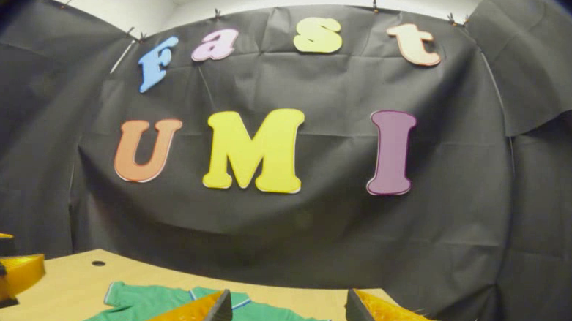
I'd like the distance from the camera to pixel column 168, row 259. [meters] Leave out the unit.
0.736
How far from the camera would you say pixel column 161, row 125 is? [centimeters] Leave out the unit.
85.8
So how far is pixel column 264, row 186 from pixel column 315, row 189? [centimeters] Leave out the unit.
16.1
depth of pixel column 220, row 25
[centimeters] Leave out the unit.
97.7
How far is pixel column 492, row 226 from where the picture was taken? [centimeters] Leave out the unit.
51.7
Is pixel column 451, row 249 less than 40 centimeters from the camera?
no
